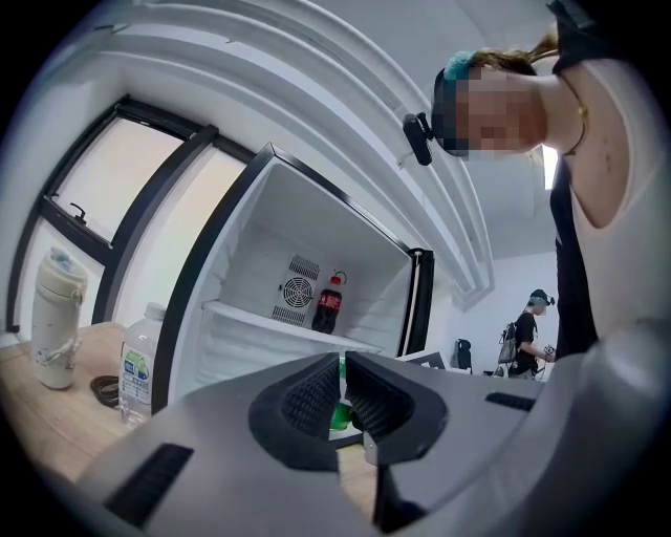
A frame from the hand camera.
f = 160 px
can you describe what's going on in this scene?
a gripper is in front of a small white fridge with a dark frame, and a dark soda bottle with a red label is inside. a white flask and a clear bottle sit on a wooden surface to the left, near some windows. one person leans in on the right wearing something on their head, and another with a backpack stands further back.
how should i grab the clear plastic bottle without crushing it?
grip it gently around the middle
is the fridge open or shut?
it's open
In this picture, how far from the camera is the spot at x=330, y=290?
42.3 centimetres.
Range to the cola bottle located at x=327, y=305?
40.0 centimetres.
